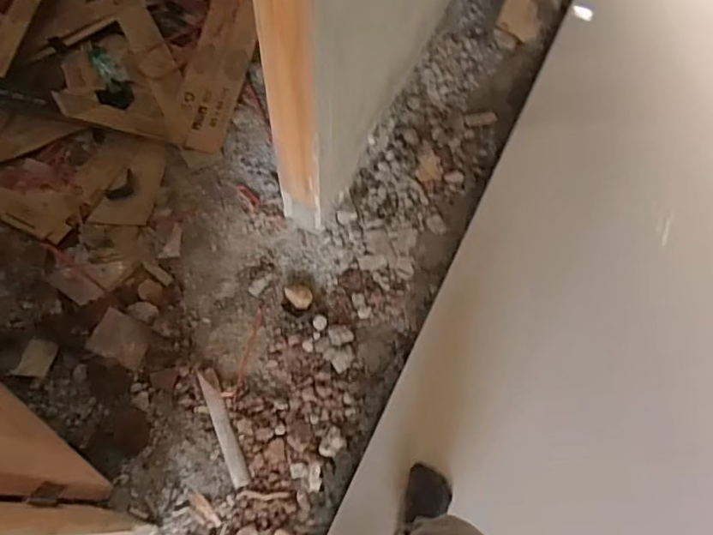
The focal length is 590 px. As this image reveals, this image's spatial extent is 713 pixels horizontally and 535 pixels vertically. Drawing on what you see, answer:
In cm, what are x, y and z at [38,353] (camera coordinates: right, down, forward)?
(-73.6, 19.9, 136.3)

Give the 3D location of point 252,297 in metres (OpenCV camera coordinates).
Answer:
(-0.256, 0.073, 1.448)

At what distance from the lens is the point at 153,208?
1536 mm

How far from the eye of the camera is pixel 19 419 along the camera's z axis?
3.710 ft

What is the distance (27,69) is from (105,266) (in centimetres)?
62.1

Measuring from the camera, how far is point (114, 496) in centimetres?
123.5

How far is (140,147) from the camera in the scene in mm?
1580

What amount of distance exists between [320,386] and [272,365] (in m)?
0.122

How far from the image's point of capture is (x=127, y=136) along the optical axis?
1585 mm

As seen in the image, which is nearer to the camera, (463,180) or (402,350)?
(402,350)

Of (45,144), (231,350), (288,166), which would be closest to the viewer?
(288,166)

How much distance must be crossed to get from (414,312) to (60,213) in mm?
917

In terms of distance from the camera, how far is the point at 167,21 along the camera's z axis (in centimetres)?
169.4

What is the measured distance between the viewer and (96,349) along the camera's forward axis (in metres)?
1.366

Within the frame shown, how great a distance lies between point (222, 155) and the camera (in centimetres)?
157.4

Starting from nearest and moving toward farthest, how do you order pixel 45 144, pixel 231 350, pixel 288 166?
1. pixel 288 166
2. pixel 231 350
3. pixel 45 144

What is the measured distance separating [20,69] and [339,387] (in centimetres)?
121.1

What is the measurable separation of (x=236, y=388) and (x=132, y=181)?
62.8 cm

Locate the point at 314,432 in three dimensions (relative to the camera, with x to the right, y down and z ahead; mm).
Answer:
(-95, 370, 1321)

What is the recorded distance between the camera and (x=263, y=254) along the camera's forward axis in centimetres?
147.9

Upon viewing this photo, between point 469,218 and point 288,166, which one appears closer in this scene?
point 288,166

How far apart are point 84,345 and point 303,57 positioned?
871mm

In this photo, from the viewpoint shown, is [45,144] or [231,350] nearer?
[231,350]
